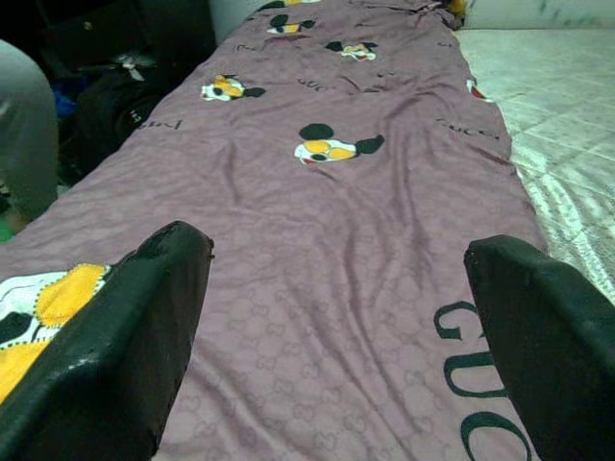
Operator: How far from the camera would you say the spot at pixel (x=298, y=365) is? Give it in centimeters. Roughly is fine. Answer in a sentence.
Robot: The spot at pixel (x=298, y=365) appears at a camera distance of 30 centimeters.
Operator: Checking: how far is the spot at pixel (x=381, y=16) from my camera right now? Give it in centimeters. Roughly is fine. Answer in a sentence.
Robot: Looking through the camera, the spot at pixel (x=381, y=16) is about 107 centimeters away.
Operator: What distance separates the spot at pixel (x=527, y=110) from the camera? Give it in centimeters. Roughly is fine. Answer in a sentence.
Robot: The z-distance from the camera to the spot at pixel (x=527, y=110) is 70 centimeters.
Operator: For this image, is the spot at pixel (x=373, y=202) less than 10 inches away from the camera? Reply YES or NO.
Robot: NO
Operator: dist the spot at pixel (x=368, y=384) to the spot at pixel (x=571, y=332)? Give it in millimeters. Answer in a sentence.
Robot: Between the spot at pixel (x=368, y=384) and the spot at pixel (x=571, y=332), the distance is 245 millimeters.
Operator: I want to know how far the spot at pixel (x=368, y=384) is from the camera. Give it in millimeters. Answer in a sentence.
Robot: Along the camera's viewing axis, the spot at pixel (x=368, y=384) is 287 millimeters out.
